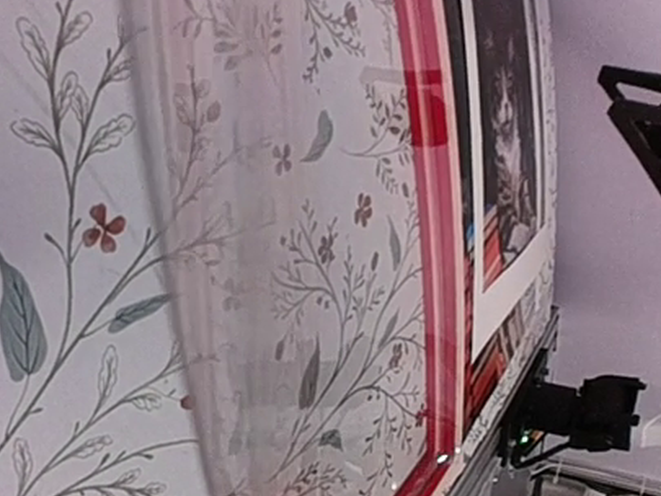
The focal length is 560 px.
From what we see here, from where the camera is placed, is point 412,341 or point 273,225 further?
point 412,341

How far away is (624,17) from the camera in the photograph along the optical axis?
64.3cm

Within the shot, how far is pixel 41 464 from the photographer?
5.17 inches

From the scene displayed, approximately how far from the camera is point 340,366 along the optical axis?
10.36 inches

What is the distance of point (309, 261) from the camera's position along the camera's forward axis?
0.759ft

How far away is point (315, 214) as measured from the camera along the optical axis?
0.23 m

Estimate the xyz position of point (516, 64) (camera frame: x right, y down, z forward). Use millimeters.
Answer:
(177, -172, 487)

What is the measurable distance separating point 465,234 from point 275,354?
0.21m

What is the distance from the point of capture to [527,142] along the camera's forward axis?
53.5 cm

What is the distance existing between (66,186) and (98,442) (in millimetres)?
76

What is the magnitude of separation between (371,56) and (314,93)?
0.188 ft

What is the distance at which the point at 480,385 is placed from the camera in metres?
0.46

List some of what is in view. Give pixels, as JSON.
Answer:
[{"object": "clear sheet", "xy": [235, 152]}]

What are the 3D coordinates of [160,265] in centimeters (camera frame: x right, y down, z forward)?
(-5.2, 0.5, 16.5)

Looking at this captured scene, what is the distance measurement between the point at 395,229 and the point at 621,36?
0.58 meters

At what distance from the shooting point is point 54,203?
0.13 m

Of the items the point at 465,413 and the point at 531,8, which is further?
the point at 531,8

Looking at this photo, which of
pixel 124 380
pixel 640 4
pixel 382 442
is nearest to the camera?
pixel 124 380
